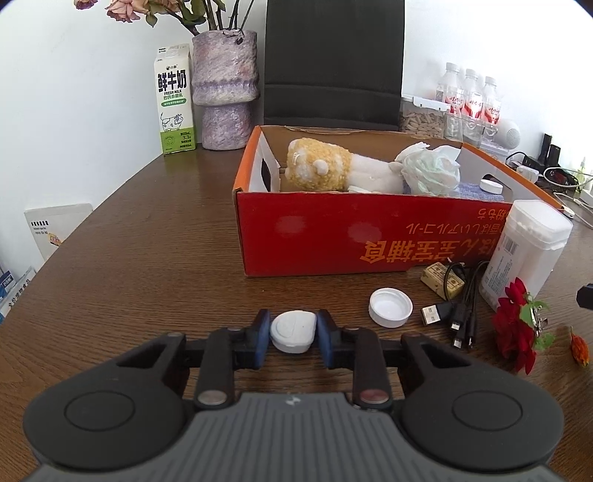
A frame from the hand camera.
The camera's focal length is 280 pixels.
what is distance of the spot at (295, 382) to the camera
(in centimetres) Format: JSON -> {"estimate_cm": 14.1}
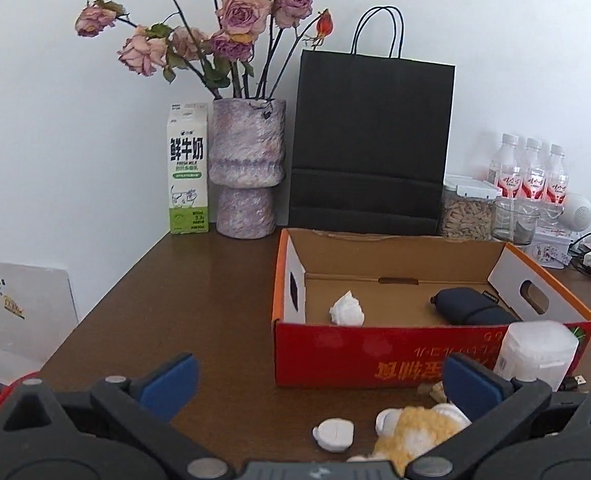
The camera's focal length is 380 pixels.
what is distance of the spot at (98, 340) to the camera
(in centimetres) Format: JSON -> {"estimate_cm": 37.4}
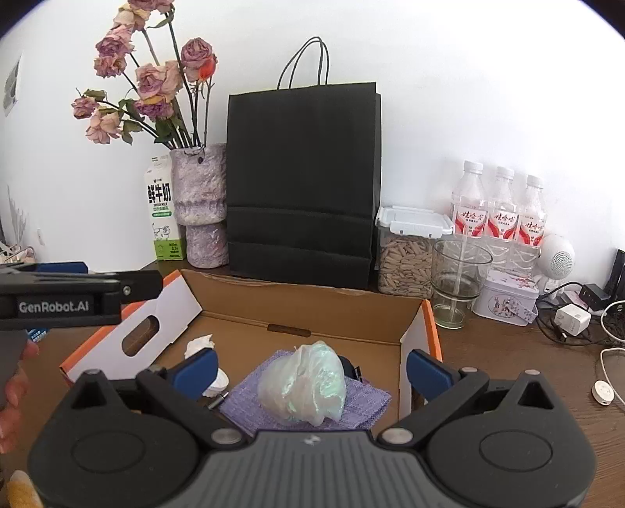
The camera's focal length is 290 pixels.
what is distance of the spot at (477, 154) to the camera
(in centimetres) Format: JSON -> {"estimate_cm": 41.6}
